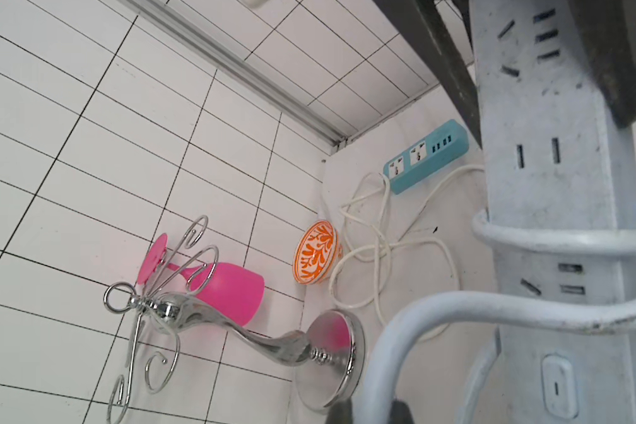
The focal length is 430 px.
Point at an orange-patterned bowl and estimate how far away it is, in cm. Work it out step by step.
Location: (315, 256)
Edge pixels: (298, 281), (334, 227)
Span in the image = √((334 - 298)² + (281 - 227)²) = 65 px
Actual span ≈ 11.0 cm
Distance = focal length · actual span / span in the image = 430 · 11.0 / 65 = 72.8 cm
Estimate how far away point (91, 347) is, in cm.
55.3
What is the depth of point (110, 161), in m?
0.633
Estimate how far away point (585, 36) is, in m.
0.123
